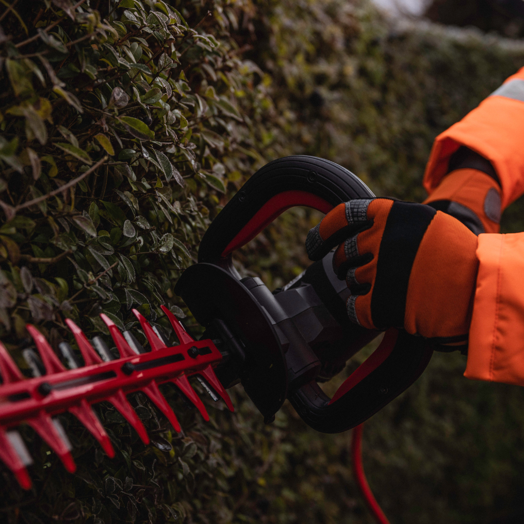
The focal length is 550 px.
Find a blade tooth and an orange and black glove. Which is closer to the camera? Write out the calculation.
Blade tooth: pixel (54, 438), depth: about 34.5 cm
Orange and black glove: pixel (401, 267), depth: about 42.5 cm
Compare the depths: 34.5 < 42.5
Answer: blade tooth
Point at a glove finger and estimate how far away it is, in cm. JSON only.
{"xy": [337, 227], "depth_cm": 45.3}
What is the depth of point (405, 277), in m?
0.42
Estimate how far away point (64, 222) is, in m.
0.45
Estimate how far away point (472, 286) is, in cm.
43.9
